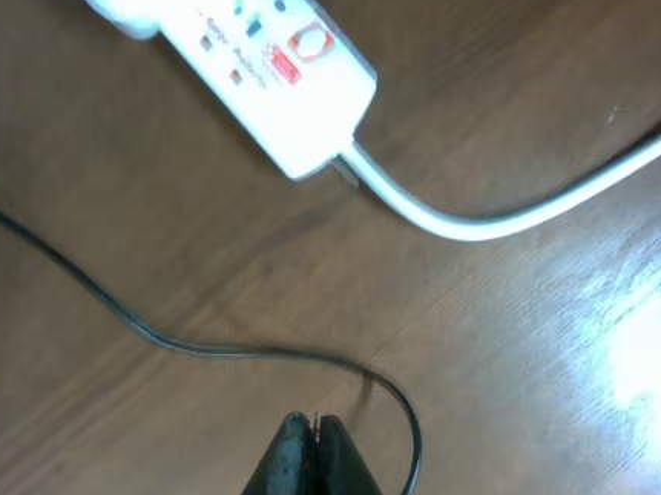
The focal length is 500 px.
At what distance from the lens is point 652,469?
286 millimetres

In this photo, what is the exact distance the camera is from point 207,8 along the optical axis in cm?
24.6

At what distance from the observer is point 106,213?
10.93 inches

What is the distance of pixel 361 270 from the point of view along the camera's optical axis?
27.9cm

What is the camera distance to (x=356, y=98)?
0.825 feet

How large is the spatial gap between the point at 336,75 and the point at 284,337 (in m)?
0.143

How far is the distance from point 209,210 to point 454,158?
13.9 cm

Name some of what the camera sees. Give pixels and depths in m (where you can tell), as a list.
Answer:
- socket (247, 55): 0.248 m
- charger cable (68, 267)

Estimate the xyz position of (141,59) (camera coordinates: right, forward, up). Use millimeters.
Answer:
(-105, 274, 105)

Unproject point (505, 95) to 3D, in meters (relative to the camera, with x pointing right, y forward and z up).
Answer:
(0.095, 0.274, 0.083)

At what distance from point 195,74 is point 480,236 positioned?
179 millimetres

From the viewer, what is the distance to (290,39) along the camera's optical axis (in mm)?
248

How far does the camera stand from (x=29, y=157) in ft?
0.907

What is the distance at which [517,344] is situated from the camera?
28.1 cm

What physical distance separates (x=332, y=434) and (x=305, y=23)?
221mm
